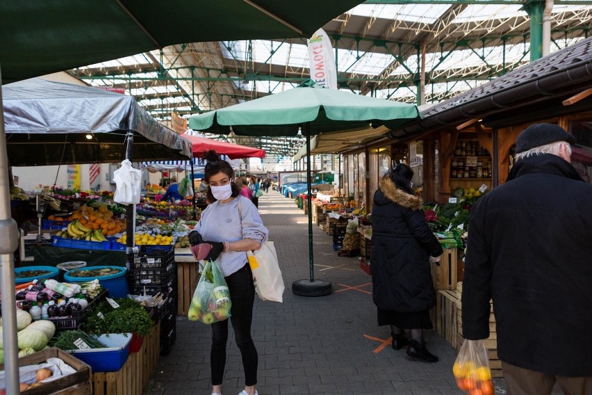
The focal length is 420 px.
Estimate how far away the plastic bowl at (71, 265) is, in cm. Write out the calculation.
Edges: (58, 268), (85, 261)
Actual span ≈ 32.8 cm
Span in the image = √((85 − 58)² + (268 − 261)²) = 28 px
Depth = focal length × actual span ÷ span in the image = 420 × 32.8 ÷ 28 = 492.0 cm
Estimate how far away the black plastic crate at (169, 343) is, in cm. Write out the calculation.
Edges: (163, 329), (163, 356)
Actual span ≈ 27.0 cm
Span in the image = 356 − 329 = 27 px
Depth = focal length × actual span ÷ span in the image = 420 × 27.0 ÷ 27 = 420.0 cm
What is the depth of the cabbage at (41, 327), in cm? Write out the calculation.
Edges: (31, 322), (53, 336)
Actual span ≈ 18.3 cm
Span in the image = √((53 − 31)² + (336 − 322)²) = 26 px
Depth = focal length × actual span ÷ span in the image = 420 × 18.3 ÷ 26 = 295.6 cm
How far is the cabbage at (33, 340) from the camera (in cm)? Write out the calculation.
Edges: (17, 340), (48, 340)
Actual span ≈ 20.9 cm
Span in the image = 48 − 17 = 31 px
Depth = focal length × actual span ÷ span in the image = 420 × 20.9 ÷ 31 = 283.2 cm
